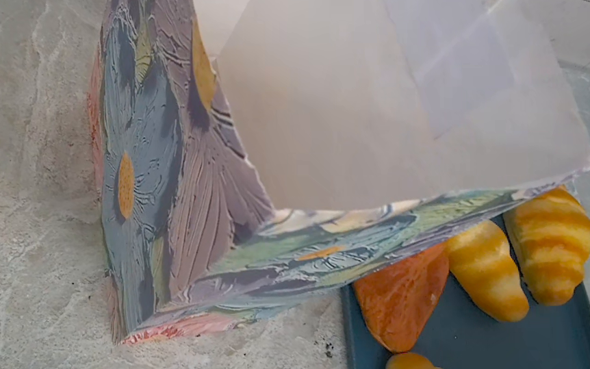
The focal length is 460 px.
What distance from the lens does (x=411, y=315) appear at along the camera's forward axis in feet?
1.407

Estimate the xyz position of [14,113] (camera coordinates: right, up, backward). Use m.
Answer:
(-0.238, 0.057, -0.344)

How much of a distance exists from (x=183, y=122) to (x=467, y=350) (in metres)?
0.411

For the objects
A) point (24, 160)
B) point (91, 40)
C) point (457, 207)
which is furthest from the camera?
point (91, 40)

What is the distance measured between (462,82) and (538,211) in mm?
379

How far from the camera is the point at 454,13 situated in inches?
8.38

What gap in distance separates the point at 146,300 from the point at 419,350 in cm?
29.8

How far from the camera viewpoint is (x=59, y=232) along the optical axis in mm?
328

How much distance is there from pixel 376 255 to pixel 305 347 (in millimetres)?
219

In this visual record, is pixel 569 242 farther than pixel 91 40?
Yes

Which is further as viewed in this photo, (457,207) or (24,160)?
(24,160)

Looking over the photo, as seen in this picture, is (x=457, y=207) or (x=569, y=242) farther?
(x=569, y=242)

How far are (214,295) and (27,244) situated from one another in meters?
0.201

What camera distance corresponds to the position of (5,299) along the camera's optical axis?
290 millimetres

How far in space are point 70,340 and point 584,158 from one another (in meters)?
0.300

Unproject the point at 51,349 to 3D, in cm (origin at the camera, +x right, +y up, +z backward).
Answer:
(-17.1, -11.2, -29.7)

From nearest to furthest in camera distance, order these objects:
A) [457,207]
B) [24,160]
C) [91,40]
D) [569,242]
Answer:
[457,207] → [24,160] → [91,40] → [569,242]

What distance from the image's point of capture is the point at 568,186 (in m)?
0.665

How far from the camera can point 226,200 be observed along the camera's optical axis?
0.408 ft

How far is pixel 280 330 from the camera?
396 millimetres

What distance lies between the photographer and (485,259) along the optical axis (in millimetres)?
487

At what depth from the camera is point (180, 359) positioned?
343mm

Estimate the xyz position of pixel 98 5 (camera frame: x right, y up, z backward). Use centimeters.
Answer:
(-19.8, 17.1, -43.0)
